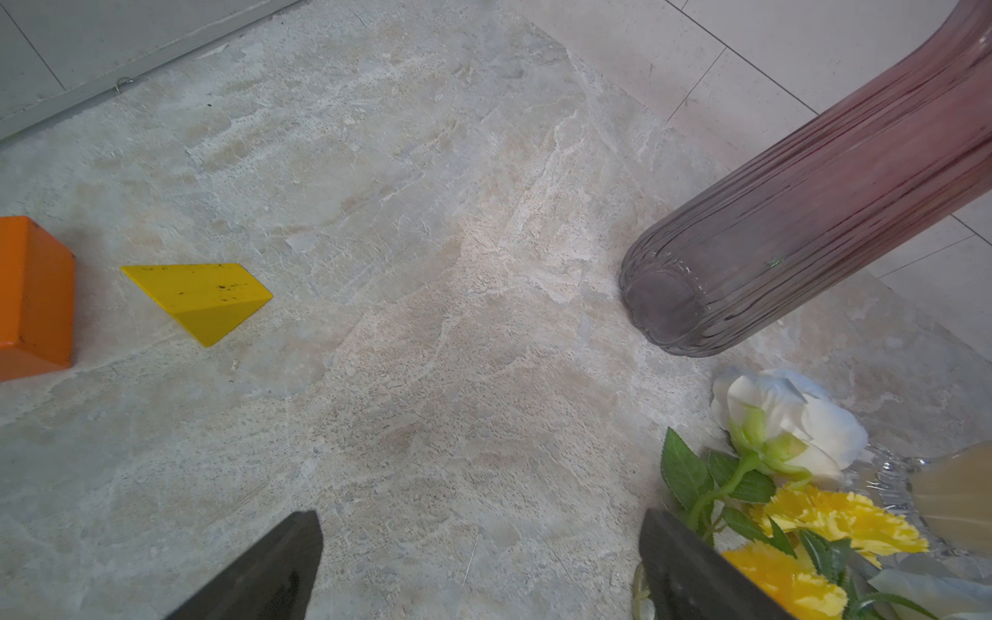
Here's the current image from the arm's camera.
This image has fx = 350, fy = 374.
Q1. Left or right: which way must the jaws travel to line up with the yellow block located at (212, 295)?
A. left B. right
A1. A.

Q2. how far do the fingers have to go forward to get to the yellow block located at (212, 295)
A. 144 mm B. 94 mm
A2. B.

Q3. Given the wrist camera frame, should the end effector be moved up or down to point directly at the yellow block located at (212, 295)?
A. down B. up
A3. B.

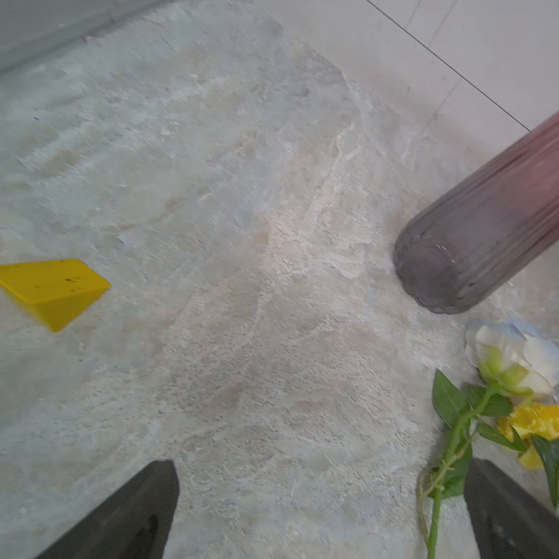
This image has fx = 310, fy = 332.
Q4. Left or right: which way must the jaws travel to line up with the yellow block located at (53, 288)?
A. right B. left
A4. B.

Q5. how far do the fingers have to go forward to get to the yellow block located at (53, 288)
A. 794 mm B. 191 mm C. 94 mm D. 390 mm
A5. C.

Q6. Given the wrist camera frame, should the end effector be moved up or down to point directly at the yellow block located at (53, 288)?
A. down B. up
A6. B.

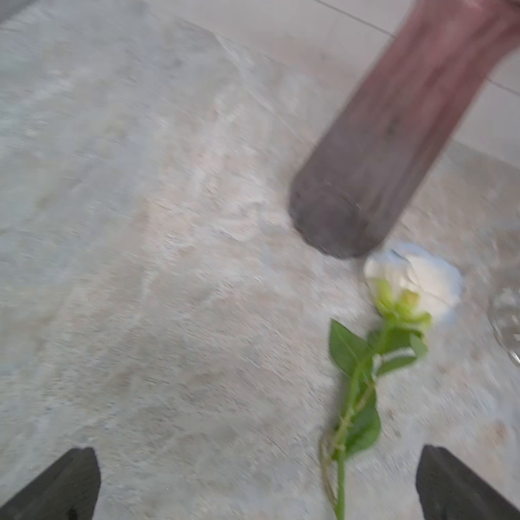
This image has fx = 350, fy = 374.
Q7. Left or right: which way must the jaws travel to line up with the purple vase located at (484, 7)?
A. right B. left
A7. A.

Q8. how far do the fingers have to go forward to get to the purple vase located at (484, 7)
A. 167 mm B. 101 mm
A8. A.

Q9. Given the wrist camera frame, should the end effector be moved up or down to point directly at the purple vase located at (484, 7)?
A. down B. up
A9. B.

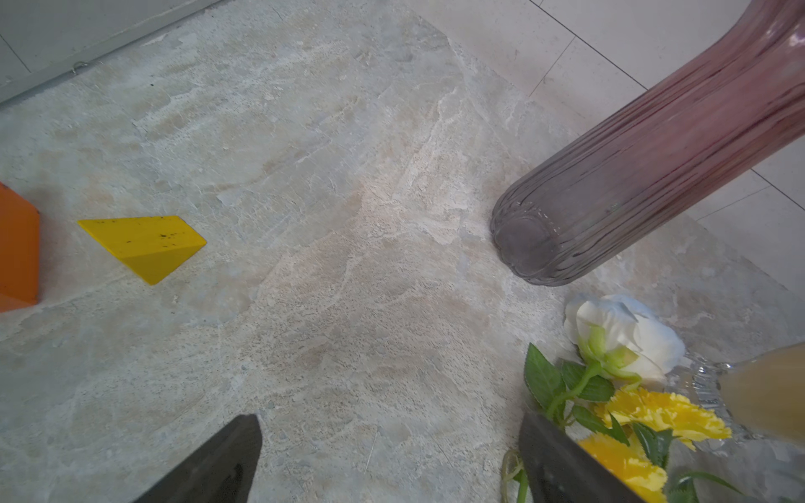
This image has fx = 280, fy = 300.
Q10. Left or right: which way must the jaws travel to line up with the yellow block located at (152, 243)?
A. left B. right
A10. A.

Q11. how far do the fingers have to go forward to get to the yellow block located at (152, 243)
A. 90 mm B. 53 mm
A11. A.

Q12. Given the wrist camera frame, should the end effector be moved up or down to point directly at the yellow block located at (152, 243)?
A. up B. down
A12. A.

